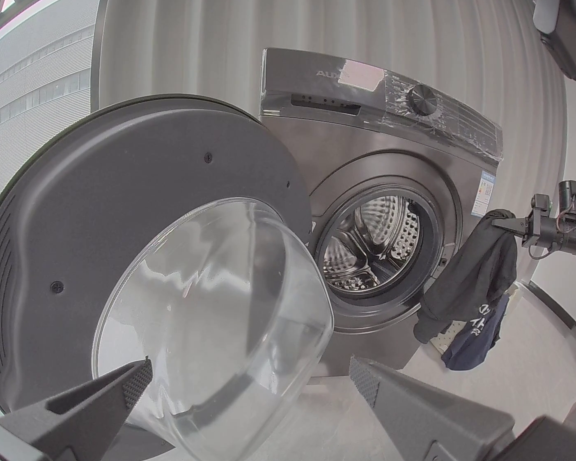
the spot at (308, 235) distance from viewpoint (mm): 364
camera depth of the spot at (394, 347) (mm): 600
the spot at (216, 108) to the spot at (394, 347) dist (mm): 758
the spot at (146, 147) depth from viewpoint (mm): 103
the spot at (368, 323) / the spot at (146, 147) distance (mm): 614
the spot at (430, 174) depth value (mm): 417
camera depth of the spot at (189, 247) (mm): 150
camera depth of the spot at (216, 108) (mm): 153
